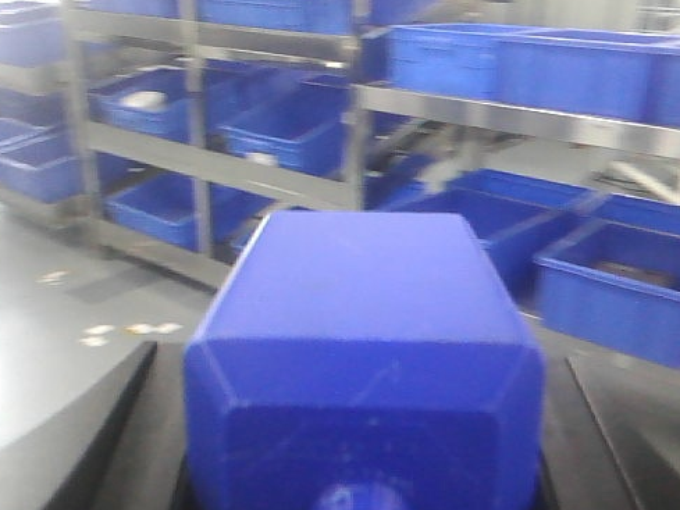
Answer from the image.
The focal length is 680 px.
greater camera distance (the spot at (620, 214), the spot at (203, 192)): The spot at (203, 192)
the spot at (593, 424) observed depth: 9 centimetres
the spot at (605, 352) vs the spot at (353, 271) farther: The spot at (605, 352)
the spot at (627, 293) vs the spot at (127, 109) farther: The spot at (127, 109)
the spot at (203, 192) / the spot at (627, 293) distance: 143 centimetres
